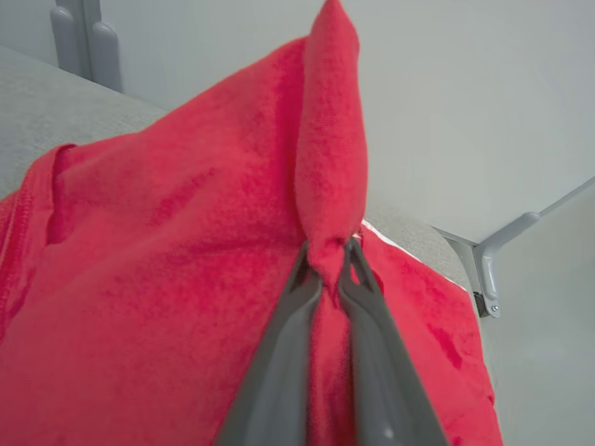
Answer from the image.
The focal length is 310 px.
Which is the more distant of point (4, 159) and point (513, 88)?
point (513, 88)
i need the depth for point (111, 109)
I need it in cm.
27.0cm
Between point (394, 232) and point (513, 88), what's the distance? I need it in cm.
41.5cm
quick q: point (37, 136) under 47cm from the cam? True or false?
true
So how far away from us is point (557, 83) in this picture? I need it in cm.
50.0cm
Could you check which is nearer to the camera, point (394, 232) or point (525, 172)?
point (394, 232)
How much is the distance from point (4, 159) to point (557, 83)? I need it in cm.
72.8cm
